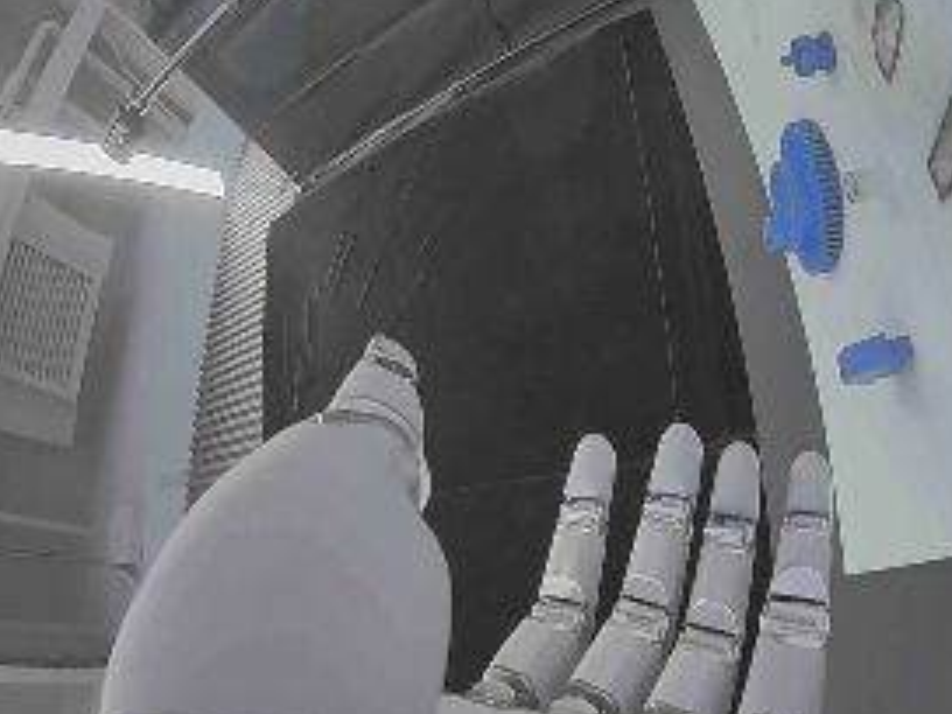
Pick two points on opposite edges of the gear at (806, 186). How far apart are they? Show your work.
Real size ≈ 5.6 cm
Endpoints: (806, 120), (806, 271)
Size in the image = 271 − 120 = 151 px
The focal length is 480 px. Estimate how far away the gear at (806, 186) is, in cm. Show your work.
Depth = focal length × real size ÷ size in the image = 480 × 5.6 ÷ 151 = 17.8 cm
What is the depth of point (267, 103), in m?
1.387
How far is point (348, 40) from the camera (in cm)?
122.7
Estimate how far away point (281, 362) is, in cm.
167.2
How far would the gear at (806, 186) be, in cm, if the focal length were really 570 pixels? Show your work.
Depth = focal length × real size ÷ size in the image = 570 × 5.6 ÷ 151 = 21.1 cm
